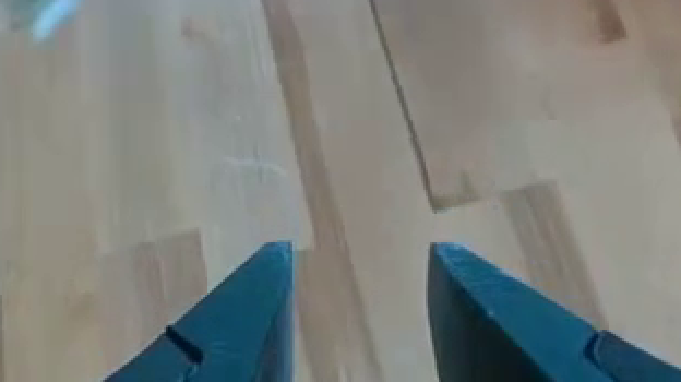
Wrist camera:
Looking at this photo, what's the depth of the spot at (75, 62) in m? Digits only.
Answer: 0.311
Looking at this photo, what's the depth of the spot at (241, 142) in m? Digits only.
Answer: 0.281
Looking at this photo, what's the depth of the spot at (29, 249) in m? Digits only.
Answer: 0.285
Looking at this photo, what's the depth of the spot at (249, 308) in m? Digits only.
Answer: 0.081
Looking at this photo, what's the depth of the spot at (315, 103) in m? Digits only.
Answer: 0.280
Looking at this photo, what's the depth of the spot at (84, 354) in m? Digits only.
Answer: 0.267
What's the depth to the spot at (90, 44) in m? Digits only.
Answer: 0.311
